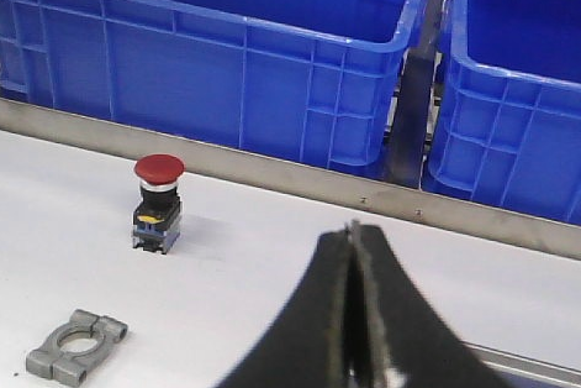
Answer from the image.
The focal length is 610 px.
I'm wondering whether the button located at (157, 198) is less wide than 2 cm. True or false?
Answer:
false
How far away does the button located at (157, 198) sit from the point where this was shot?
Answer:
49.4 cm
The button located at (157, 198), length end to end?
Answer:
8.1 cm
